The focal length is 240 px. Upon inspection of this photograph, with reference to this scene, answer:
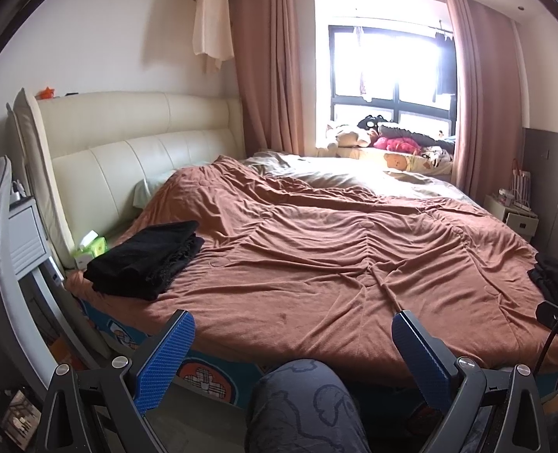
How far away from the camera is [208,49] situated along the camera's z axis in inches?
49.81

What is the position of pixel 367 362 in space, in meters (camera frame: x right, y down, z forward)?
(0.141, 0.217, 0.320)

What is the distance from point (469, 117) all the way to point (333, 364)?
6.475 ft

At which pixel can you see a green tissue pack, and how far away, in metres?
(94,245), 0.636 metres

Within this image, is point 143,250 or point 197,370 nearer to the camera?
point 197,370

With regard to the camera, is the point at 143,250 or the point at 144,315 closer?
the point at 144,315

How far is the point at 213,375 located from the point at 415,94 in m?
2.92

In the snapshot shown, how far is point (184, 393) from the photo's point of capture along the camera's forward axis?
0.67 metres

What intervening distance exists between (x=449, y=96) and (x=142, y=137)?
2547 millimetres

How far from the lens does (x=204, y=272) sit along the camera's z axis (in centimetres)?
60.4

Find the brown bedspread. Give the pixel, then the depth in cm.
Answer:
(308, 251), 69.8 cm

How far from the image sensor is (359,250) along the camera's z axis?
68.4 centimetres

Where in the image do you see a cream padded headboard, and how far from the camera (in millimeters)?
[133,143], 952 millimeters

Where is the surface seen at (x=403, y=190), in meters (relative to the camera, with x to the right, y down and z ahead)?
(0.731, -0.220, 1.269)

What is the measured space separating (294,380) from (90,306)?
2.045 feet

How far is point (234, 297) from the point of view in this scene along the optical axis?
502mm

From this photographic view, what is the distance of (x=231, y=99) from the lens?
1.78m

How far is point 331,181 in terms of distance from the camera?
128.0 centimetres

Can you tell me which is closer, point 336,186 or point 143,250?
point 143,250

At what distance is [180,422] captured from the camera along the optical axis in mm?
552
